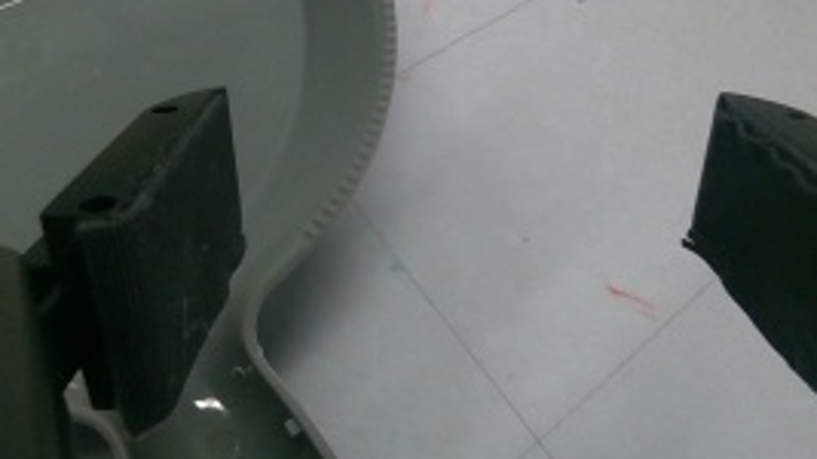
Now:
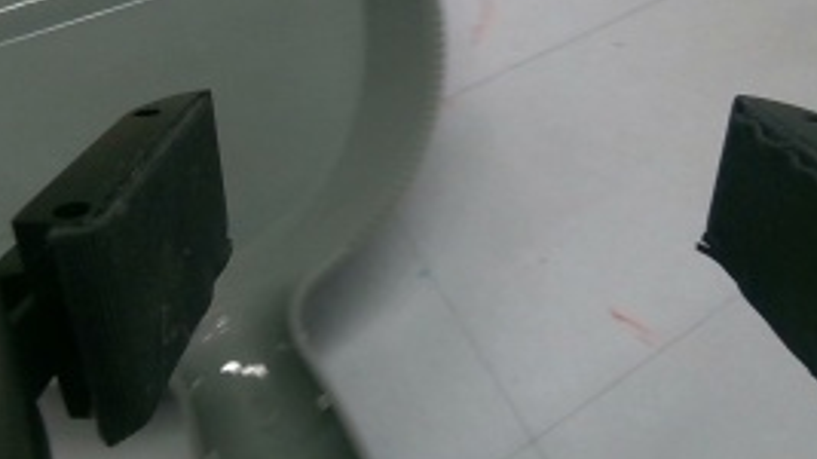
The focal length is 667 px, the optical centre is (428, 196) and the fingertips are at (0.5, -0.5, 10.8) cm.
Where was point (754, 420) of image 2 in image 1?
[773, 390]
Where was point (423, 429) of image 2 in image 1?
[413, 444]
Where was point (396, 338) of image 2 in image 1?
[371, 342]
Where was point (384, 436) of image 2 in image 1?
[367, 458]
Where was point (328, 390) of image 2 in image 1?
[296, 413]
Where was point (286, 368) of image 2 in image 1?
[248, 393]
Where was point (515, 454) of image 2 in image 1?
[521, 458]
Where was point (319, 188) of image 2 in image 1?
[266, 184]
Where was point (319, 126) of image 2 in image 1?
[261, 118]
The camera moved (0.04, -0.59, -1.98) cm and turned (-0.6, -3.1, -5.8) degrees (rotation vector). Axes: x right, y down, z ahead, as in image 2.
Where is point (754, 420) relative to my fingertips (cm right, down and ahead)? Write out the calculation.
Same point in image 1: (773, 390)
Lens distortion: small
With the camera's turn undone = (773, 390) rotated by (0.6, 3.1, 5.8) degrees = (797, 425)
Shift in x = 797 - 754 = 43 px
Pixels from centre = 797 - 428 = 369 px
Depth = (focal length * move right - pixels from centre * move ahead) / shift = (667 * 0.04 - 369 * (-1.98)) / 43 = (26.68 - (-730.62)) / 43 = 757.3 / 43 = 17.6 cm
Right of the camera = (x - centre x) * depth / focal length = (754 - 428) * 17.6 / 667 = 8.6 cm
Down from the camera = (y - centre y) * depth / focal length = (420 - 196) * 17.6 / 667 = 5.9 cm
Offset = (right, down, depth) - fingertips = (8.6, 5.9, 17.6) - (0.5, -0.5, 10.8) = (8.1, 6.4, 6.8) cm
If I closed now, would that point be between the fingertips? no
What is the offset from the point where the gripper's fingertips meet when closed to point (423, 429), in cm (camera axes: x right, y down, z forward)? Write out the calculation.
Same point in image 1: (413, 444)
Lens distortion: small
With the camera's turn undone = (413, 444) rotated by (0.6, 3.1, 5.8) degrees = (424, 435)
Shift in y = 435 - 429 = 6 px, too small to triangulate
Depth by eye: about 15.9 cm
Right of the camera = (x - centre x) * depth / focal length = (423 - 428) * 15.9 / 667 = -0.1 cm
Down from the camera = (y - centre y) * depth / focal length = (429 - 196) * 15.9 / 667 = 5.6 cm
Offset = (right, down, depth) - fingertips = (-0.1, 5.6, 15.9) - (0.5, -0.5, 10.8) = (-0.6, 6.1, 5.1) cm
If I closed now, would that point be between the fingertips? no
